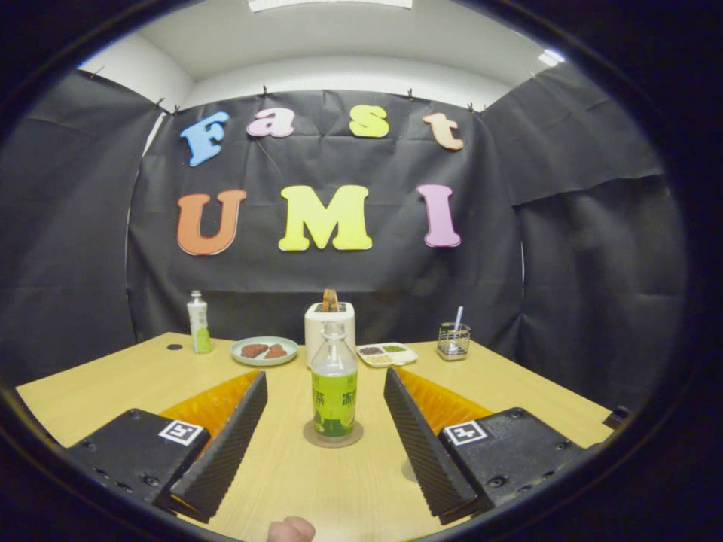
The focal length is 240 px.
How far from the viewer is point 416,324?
35.17 inches

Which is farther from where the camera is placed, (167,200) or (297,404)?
(167,200)

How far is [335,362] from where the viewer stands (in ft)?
0.93

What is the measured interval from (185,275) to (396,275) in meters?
0.81

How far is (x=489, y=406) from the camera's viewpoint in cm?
35.7

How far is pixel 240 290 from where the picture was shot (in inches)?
31.06

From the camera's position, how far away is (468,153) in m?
0.96

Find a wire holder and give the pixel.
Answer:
(453, 340)

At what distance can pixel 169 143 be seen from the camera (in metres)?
0.75

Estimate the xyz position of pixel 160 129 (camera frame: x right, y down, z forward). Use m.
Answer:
(-1.024, -0.917, 0.715)

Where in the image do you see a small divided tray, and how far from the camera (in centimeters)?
[388,354], 65.1 centimeters

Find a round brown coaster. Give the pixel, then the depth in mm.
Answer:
(312, 437), 280 mm

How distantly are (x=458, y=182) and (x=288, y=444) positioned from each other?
3.736 feet

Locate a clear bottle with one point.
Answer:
(334, 391)

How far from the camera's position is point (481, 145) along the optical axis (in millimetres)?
999

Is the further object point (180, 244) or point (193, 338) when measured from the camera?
point (180, 244)

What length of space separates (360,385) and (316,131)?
1.10 meters

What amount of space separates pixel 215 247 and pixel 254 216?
0.21 meters

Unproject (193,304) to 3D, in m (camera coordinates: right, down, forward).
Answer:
(-0.461, 0.107, 0.552)

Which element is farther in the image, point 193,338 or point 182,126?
point 182,126

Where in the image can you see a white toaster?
(316, 331)

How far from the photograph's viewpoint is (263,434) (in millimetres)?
266

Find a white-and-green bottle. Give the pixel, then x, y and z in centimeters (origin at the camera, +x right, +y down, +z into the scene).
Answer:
[199, 322], at (-45.2, 16.8, 55.8)
